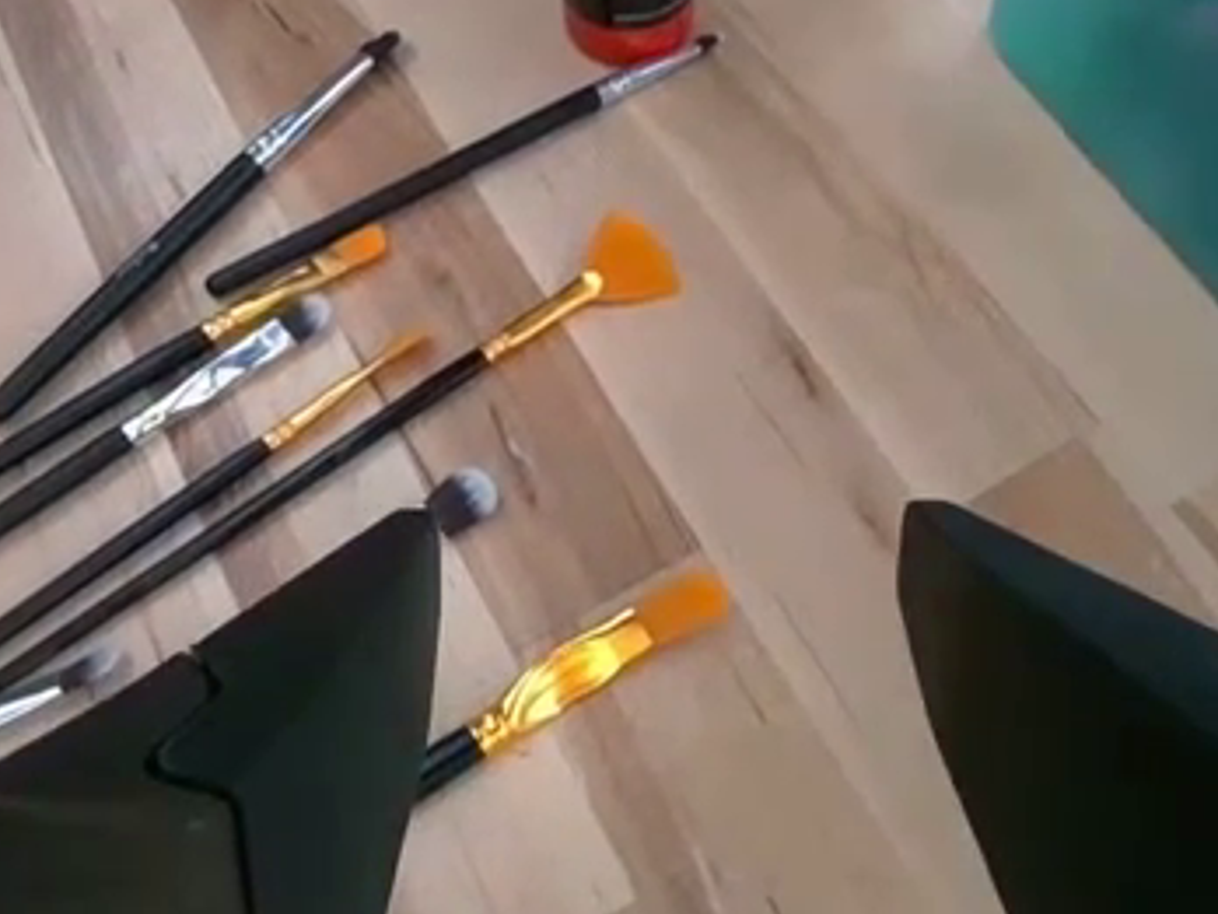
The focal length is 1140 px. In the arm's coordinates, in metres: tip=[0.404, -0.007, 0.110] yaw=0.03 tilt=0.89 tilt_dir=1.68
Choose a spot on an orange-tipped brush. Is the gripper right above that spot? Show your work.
Orange-tipped brush: pixel (687, 607)
Spot straight below the gripper: (702, 769)
Error right in the image ≈ -0.001 m
Error up in the image ≈ 0.029 m
Image right, in the arm's axes = (cos(yaw), sin(yaw)) = (cos(0.03), sin(0.03)) = (1.000, 0.030)
Image up, in the arm's axes = (-sin(yaw), cos(yaw)) = (-0.030, 1.000)
Move = error right * image right + error up * image up = -0.001 * (1.000, 0.030) + 0.029 * (-0.030, 1.000) = (-0.002, 0.029) m
Target = tip + move = (0.404, -0.007) + (-0.002, 0.029) = (0.402, 0.022) m
Length of the move = sqrt((-0.002)^2 + 0.029^2) = 0.029 m
Lined up (within 0.02 m)? 0.029 >= 0.02, so no
